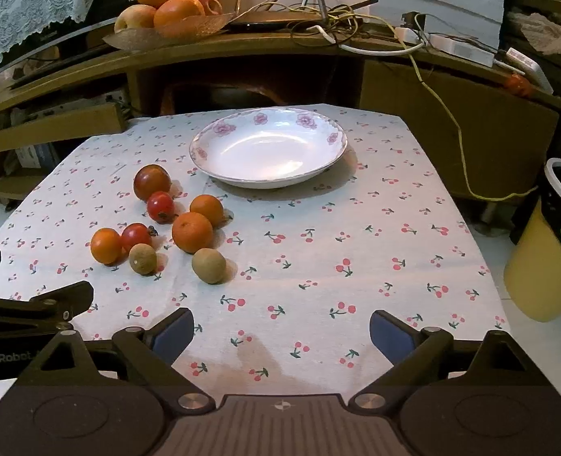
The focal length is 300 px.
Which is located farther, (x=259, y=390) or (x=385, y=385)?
(x=259, y=390)

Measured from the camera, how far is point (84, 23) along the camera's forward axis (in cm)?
50.0

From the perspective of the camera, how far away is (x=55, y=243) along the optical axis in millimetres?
261

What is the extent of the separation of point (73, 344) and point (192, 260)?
177 millimetres

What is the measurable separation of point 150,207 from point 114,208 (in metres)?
0.069

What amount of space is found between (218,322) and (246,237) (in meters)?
0.085

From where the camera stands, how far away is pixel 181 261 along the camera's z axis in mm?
243

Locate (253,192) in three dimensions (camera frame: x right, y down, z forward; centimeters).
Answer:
(-2.8, -3.6, 30.4)

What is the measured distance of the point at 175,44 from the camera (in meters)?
0.395

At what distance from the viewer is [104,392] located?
0.050 meters

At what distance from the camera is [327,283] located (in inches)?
8.63

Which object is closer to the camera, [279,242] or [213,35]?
[279,242]

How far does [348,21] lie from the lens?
1.510ft

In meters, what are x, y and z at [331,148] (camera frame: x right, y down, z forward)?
(0.058, -0.091, 0.333)

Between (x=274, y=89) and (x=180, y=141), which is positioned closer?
(x=180, y=141)

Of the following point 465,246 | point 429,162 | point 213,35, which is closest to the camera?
point 465,246

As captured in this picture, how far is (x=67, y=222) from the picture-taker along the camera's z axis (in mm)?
286

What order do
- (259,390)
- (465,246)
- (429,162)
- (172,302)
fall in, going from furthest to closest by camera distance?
(429,162) > (465,246) > (172,302) > (259,390)

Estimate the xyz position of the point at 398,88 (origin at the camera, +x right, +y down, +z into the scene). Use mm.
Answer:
(190, -228, 424)

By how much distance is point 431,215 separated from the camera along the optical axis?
27.0cm

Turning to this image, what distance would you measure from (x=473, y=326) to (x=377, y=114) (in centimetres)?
37.2

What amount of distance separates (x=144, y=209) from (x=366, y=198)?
0.232 m

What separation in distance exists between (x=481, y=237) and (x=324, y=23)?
60.5cm
